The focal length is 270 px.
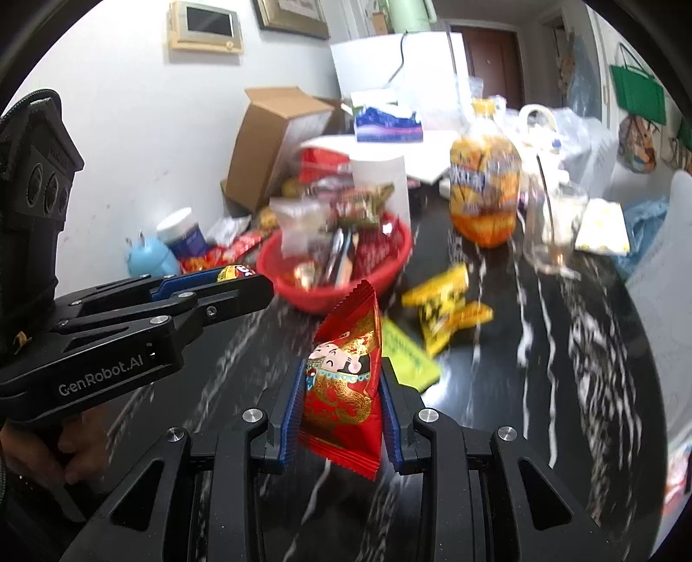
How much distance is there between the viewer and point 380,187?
31.1 centimetres

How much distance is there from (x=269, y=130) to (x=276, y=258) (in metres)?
0.265

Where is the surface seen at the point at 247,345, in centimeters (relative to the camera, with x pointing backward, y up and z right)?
(-28.6, -5.7, -10.6)

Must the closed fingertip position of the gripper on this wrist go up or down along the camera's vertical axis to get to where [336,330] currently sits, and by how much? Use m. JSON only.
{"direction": "up", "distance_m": 0.020}

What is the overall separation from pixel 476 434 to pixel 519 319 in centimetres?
22.4

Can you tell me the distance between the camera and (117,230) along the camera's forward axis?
0.322 metres

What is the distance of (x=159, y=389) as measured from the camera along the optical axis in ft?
0.832

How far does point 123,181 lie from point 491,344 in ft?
1.892

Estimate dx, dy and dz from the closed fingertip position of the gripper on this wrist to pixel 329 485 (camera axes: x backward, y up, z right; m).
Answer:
(-0.035, -0.107, -0.009)

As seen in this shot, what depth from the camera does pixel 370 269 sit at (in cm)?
26.3

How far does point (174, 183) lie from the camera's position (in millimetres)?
411

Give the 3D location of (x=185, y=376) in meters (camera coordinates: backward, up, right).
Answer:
(-0.264, -0.096, -0.182)

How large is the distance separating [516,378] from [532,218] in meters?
0.199

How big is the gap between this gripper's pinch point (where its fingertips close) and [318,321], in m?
0.166

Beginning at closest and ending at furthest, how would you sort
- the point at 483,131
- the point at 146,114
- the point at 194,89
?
the point at 483,131
the point at 146,114
the point at 194,89

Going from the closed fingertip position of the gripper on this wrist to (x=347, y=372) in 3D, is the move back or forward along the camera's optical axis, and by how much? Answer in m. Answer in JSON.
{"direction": "back", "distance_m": 0.025}

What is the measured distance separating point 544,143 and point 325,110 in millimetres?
459

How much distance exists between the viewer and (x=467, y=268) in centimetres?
30.8

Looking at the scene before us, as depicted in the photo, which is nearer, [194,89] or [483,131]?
[483,131]

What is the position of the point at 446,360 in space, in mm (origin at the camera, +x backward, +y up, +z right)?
(-225, -60, 96)

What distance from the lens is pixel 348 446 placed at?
0.316 feet

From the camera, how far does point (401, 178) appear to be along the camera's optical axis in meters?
0.317

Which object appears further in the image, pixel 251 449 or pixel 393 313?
pixel 393 313

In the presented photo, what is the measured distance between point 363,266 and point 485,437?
0.726 feet

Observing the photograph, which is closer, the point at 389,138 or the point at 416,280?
the point at 416,280

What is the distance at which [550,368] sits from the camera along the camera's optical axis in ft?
0.611

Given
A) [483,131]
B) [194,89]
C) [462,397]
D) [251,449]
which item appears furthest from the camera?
[194,89]
